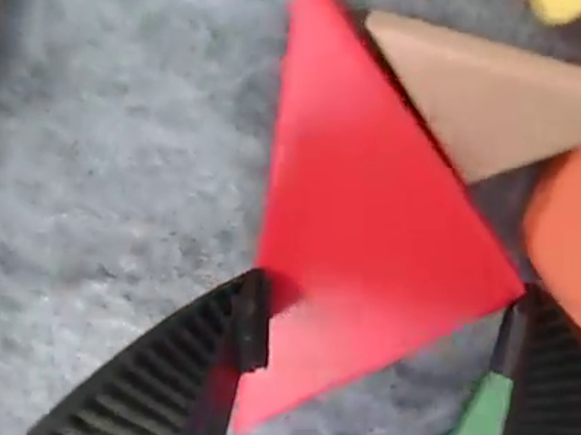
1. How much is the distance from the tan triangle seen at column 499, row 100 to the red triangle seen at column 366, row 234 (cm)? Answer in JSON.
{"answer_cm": 3.3}
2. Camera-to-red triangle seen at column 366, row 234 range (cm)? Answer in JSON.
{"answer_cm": 11.6}
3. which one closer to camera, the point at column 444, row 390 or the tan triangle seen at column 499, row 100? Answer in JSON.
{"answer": "tan triangle seen at column 499, row 100"}
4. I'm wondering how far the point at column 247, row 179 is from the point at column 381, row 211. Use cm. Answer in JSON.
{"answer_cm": 2.8}
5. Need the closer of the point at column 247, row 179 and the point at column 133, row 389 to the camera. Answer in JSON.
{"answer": "point at column 133, row 389"}
